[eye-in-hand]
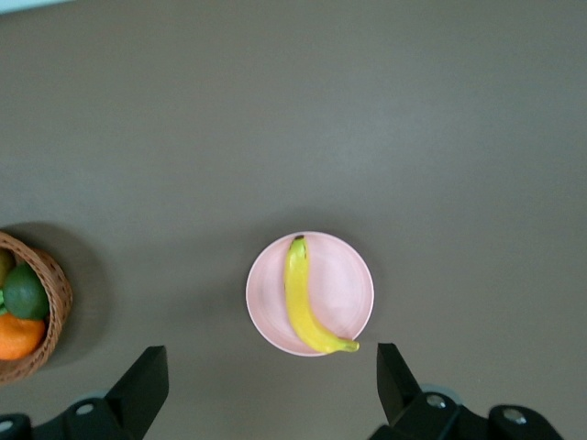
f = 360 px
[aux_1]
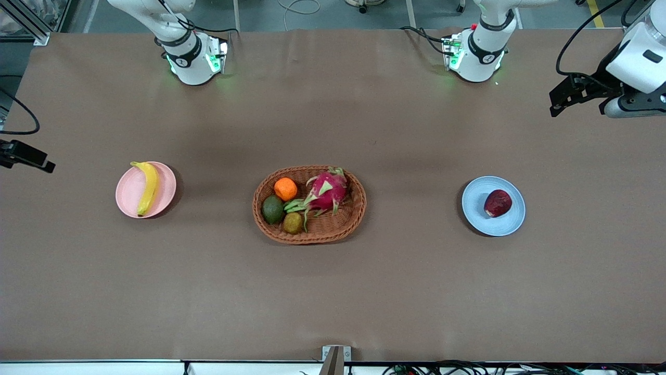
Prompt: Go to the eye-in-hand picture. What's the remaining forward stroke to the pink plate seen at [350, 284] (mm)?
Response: The pink plate seen at [350, 284] is 386 mm ahead.

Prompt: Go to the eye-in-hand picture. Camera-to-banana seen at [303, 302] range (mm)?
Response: About 542 mm from the camera.

